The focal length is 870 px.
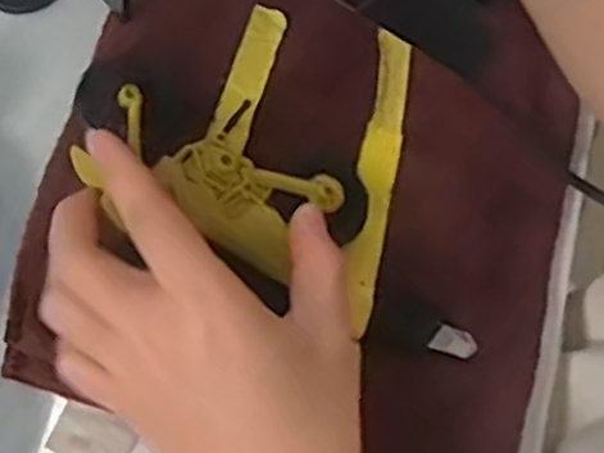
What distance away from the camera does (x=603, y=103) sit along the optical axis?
0.33 metres

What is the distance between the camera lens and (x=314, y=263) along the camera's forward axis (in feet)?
1.01

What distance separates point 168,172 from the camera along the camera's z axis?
0.32 m

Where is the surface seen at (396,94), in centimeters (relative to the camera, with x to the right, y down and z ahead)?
(3.9, -5.5, 36.7)

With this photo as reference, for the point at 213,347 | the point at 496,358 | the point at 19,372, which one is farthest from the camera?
the point at 496,358

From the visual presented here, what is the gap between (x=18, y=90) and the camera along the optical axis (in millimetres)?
349

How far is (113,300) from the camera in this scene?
0.28m

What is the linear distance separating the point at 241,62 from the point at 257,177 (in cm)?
5.7

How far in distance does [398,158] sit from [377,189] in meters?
0.02

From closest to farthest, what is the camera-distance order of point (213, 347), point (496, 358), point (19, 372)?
point (213, 347) < point (19, 372) < point (496, 358)

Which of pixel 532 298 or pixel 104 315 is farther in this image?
pixel 532 298

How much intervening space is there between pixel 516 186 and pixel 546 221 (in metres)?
0.02

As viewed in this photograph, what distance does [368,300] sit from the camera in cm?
34.5

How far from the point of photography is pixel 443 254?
0.36 m

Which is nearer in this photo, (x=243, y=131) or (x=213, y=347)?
(x=213, y=347)

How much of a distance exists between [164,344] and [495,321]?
0.14 meters

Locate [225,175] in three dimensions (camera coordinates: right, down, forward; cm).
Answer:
(-2.9, -1.9, 32.6)

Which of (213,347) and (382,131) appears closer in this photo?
(213,347)

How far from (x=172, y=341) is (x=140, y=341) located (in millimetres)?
11

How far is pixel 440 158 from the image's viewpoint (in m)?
0.37

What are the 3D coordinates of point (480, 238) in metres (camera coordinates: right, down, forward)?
(0.071, 0.004, 0.368)

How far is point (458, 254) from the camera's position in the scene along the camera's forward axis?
0.36m

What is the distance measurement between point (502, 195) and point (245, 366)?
6.01 inches
